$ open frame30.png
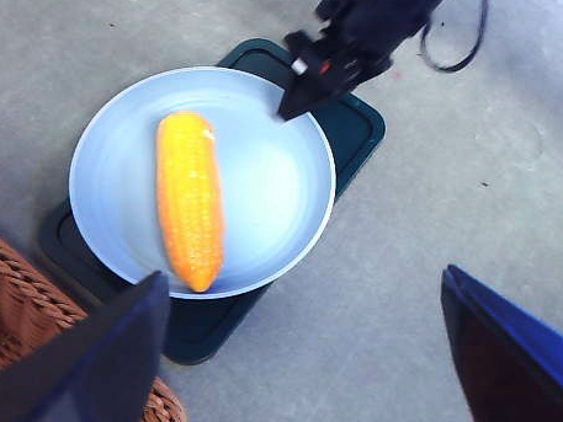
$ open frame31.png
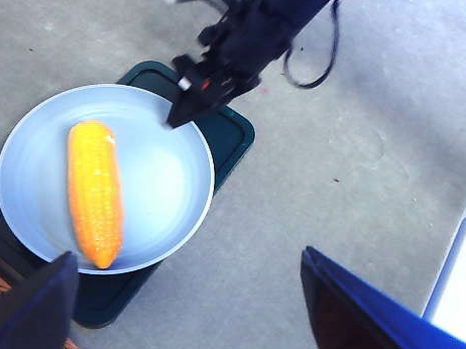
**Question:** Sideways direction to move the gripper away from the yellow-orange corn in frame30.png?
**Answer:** Right.

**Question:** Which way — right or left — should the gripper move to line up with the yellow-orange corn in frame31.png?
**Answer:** Left.

